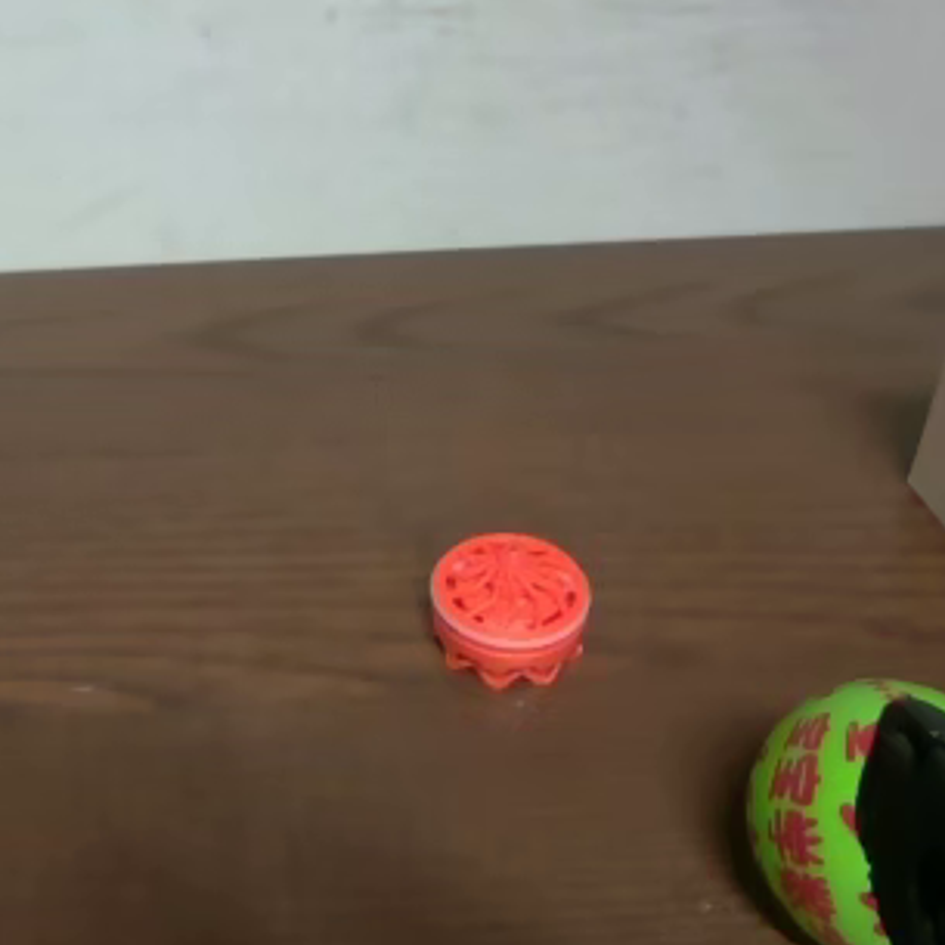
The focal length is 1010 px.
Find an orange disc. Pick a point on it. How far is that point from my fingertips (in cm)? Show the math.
Where the fingertips would meet: pixel (360, 754), depth ≈ 9.5 cm
Orange disc: pixel (506, 584), depth ≈ 33.3 cm
Ahead = object depth - fingertip depth = 33.3 - 9.5 = 23.8 cm
Right of the fingertips ≈ 4.6 cm
Down from the fingertips ≈ 2.8 cm
Straight-line distance = √(ahead² + right² + down²) = √(23.8² + 4.6² + 2.8²) = 24.4 cm
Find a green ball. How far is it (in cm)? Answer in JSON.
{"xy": [804, 785], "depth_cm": 23.1}
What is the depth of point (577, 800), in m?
0.288
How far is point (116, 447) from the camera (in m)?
0.449
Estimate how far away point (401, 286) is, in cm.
58.6
